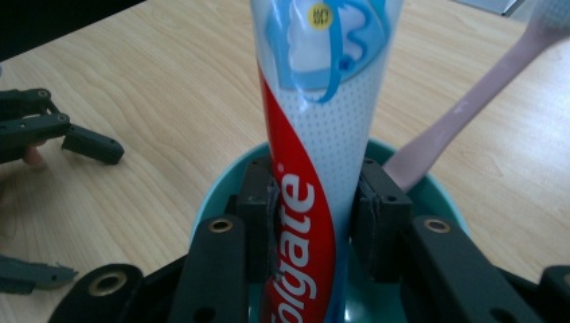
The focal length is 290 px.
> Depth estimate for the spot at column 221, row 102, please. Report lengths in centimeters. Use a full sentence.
The depth at the spot at column 221, row 102 is 28 cm.
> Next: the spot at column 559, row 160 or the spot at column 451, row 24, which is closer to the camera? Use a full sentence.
When the spot at column 559, row 160 and the spot at column 451, row 24 are compared by distance to the camera, the closer is the spot at column 559, row 160.
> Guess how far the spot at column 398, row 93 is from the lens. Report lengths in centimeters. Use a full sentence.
From the lens, the spot at column 398, row 93 is about 27 cm away.
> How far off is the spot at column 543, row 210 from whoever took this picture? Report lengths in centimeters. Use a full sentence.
The spot at column 543, row 210 is at a depth of 19 cm.
